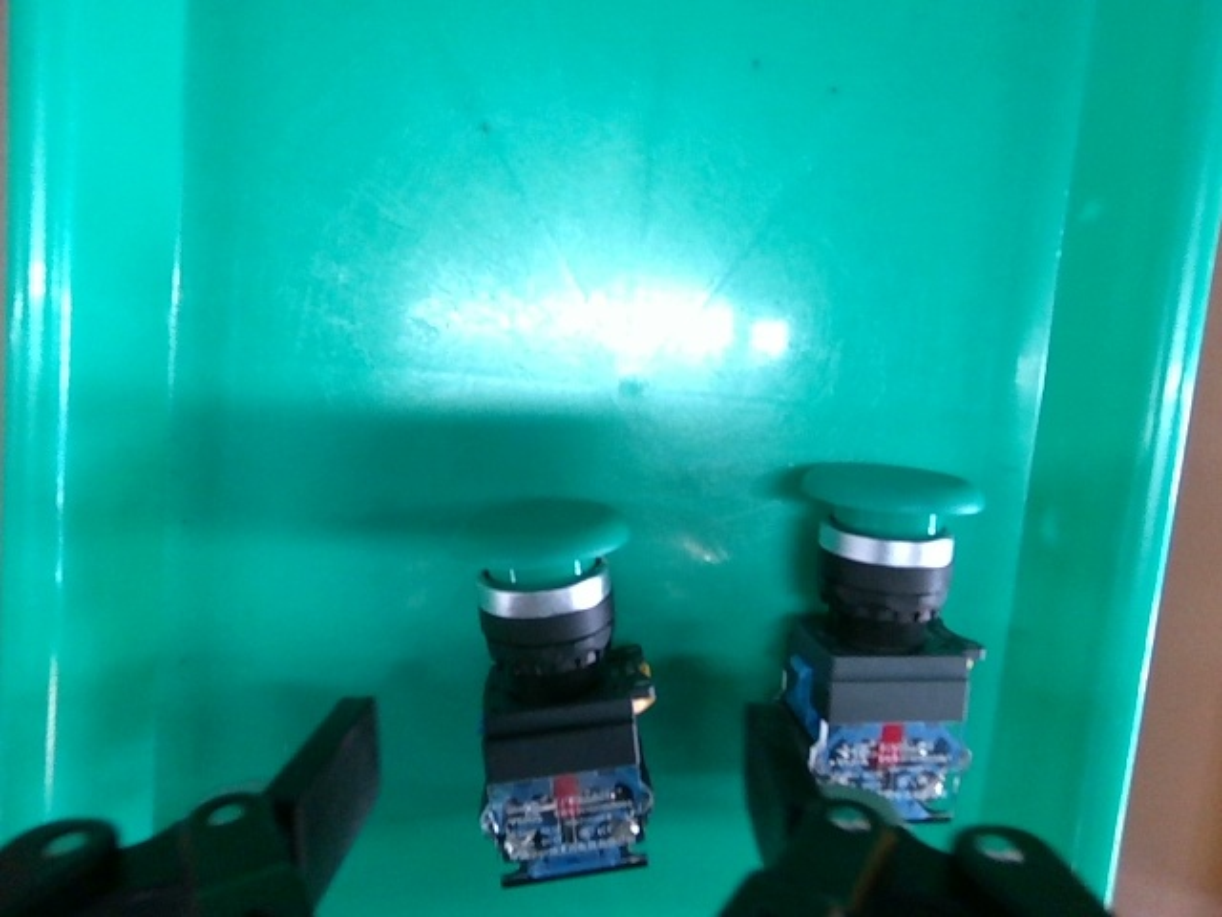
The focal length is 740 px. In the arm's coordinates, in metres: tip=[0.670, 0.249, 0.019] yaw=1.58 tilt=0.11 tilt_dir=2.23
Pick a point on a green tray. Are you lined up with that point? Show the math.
Green tray: pixel (571, 232)
Spot straight below the gripper: (567, 730)
Offset right in the picture ~ 0.004 m
Offset up in the picture ~ 0.114 m
Picture right, in the arm's axes = (cos(yaw), sin(yaw)) = (cos(1.58), sin(1.58)) = (-0.009, 1.000)
Picture up, in the arm's axes = (-sin(yaw), cos(yaw)) = (-1.000, -0.009)
Move = offset right * picture right + offset up * picture up = 0.004 * (-0.009, 1.000) + 0.114 * (-1.000, -0.009) = (-0.114, 0.003) m
Target = tip + move = (0.670, 0.249) + (-0.114, 0.003) = (0.556, 0.252) m
Distance to move = sqrt((-0.114)**2 + 0.003**2) = 0.114 m
Lined up (within 0.02 m)? 0.114 >= 0.02, so no
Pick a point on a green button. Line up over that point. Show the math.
Green button: pixel (552, 650)
Spot straight below the gripper: (567, 730)
Offset right in the picture ~ -0.003 m
Offset up in the picture ~ 0.020 m
Picture right, in the arm's axes = (cos(yaw), sin(yaw)) = (cos(1.58), sin(1.58)) = (-0.009, 1.000)
Picture up, in the arm's axes = (-sin(yaw), cos(yaw)) = (-1.000, -0.009)
Move = offset right * picture right + offset up * picture up = -0.003 * (-0.009, 1.000) + 0.020 * (-1.000, -0.009) = (-0.020, -0.003) m
Target = tip + move = (0.670, 0.249) + (-0.020, -0.003) = (0.650, 0.246) m
Distance to move = sqrt((-0.020)**2 + (-0.003)**2) = 0.02022 m
Lined up to begin with (within 0.02 m)? 0.02022 >= 0.02, so no
